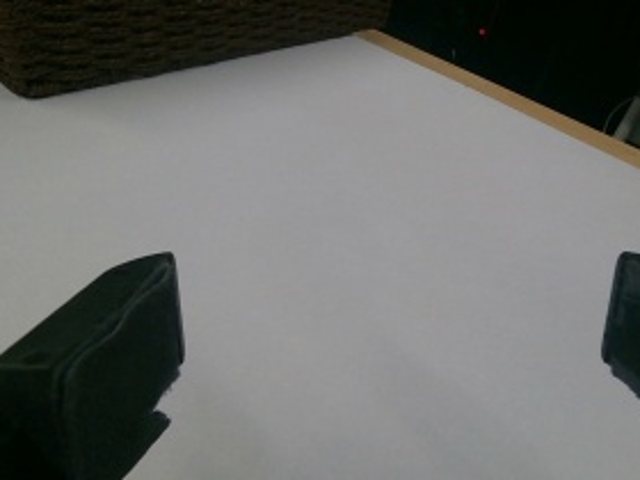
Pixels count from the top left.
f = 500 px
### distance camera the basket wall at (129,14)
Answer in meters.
Roughly 0.324 meters from the viewpoint.

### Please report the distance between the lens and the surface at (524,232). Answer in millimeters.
Approximately 282 millimeters.

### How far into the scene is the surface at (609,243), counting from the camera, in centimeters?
28.7 centimeters.

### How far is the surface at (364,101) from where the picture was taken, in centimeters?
About 38.4 centimeters from the camera.

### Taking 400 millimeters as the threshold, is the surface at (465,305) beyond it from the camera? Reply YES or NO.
NO

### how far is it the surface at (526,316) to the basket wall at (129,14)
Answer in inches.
It comes to 11.8 inches.

